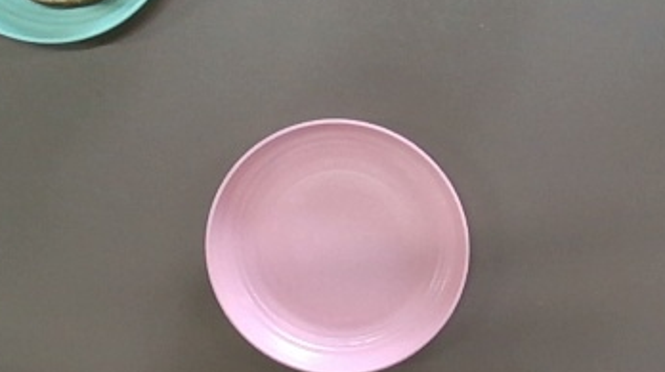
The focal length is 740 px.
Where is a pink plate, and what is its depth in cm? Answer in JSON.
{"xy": [337, 226], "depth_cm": 57.8}
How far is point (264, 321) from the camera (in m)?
0.582
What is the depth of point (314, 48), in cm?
55.7
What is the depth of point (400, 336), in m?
0.580
